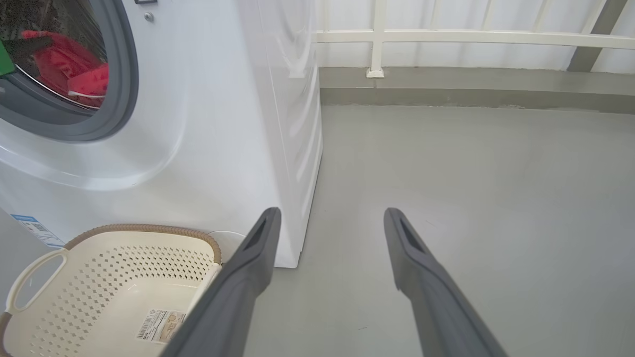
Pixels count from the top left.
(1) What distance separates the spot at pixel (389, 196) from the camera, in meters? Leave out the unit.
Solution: 0.673
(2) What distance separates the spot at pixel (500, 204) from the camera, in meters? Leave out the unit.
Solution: 0.625
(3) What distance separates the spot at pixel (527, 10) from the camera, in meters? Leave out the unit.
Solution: 0.948
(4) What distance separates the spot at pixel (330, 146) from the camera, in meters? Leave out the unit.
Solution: 0.868
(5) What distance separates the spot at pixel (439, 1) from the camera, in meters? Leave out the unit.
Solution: 0.969
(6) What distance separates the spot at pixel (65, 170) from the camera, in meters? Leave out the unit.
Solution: 0.414
